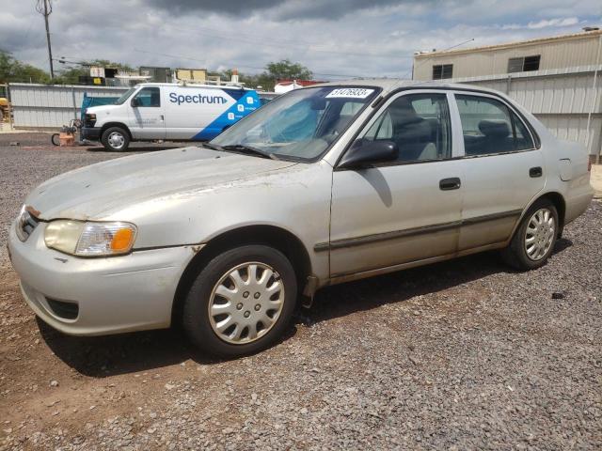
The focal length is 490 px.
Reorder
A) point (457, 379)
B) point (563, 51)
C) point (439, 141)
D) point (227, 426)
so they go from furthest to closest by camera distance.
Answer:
point (563, 51) → point (439, 141) → point (457, 379) → point (227, 426)

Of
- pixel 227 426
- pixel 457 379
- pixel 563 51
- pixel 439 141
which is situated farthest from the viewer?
pixel 563 51

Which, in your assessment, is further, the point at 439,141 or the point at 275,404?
the point at 439,141

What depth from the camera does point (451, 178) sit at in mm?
3613

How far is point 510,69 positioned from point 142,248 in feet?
72.2

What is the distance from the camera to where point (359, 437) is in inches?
89.5

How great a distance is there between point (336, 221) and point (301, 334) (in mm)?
795

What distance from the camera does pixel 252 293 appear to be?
9.38 feet

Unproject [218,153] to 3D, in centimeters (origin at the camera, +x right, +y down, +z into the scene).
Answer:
(-60, -53, 362)

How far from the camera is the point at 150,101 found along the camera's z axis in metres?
15.3

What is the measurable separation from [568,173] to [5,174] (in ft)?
31.3

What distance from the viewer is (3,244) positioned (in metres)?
4.88

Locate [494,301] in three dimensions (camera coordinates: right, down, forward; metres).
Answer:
(1.51, 0.59, 3.86)

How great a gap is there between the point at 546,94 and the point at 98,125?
12757 mm

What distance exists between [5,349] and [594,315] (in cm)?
398

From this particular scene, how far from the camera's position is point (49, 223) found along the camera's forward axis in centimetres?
265

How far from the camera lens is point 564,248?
206 inches

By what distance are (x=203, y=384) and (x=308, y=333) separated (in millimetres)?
861

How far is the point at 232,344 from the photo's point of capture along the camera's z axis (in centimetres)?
287

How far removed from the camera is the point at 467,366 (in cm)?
288

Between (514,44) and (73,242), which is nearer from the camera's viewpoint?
(73,242)

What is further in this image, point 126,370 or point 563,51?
point 563,51

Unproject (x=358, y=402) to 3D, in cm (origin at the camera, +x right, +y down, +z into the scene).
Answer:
(30, 91, 253)
